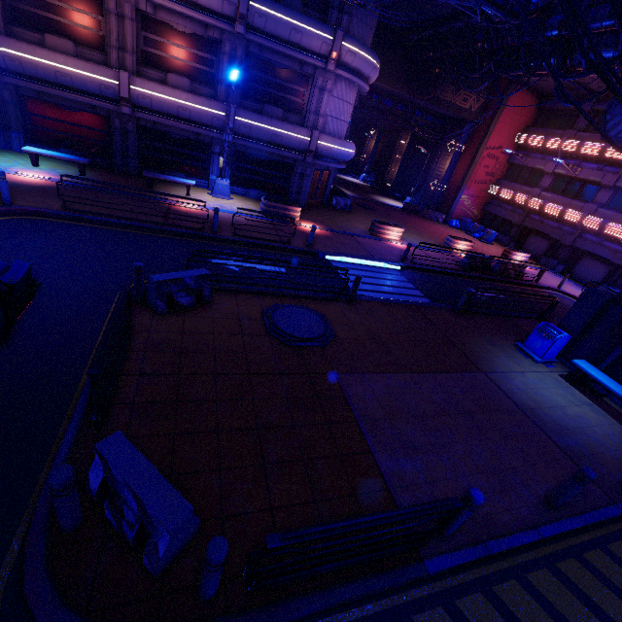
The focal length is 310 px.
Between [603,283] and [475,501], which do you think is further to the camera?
[603,283]

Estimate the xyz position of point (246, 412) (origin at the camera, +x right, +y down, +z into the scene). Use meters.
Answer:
(-1.23, 1.93, 5.91)

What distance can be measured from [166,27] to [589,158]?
30561 millimetres

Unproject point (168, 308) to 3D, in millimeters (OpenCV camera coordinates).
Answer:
(-3629, -62, 7926)

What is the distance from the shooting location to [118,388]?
18.4 ft

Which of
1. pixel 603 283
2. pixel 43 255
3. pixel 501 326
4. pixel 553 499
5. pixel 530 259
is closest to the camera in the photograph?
pixel 553 499

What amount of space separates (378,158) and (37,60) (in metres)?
40.0

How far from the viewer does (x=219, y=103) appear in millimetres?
16344

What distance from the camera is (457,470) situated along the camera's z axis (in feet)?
19.8

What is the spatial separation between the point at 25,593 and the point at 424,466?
5.80 m

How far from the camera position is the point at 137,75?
50.9ft

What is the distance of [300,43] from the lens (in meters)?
15.9

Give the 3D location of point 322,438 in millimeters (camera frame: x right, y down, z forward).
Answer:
(210, 2405, 5852)

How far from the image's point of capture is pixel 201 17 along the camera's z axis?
14492mm

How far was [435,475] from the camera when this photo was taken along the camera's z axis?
5820 millimetres

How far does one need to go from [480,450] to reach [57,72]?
850 inches

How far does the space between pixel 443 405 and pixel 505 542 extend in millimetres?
2920

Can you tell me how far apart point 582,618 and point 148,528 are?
20.8 ft

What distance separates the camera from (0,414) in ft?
16.0

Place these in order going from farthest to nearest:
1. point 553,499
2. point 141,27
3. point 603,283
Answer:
point 603,283, point 141,27, point 553,499

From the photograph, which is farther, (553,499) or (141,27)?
(141,27)

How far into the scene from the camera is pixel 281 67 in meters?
17.0

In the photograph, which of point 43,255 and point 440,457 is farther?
point 43,255
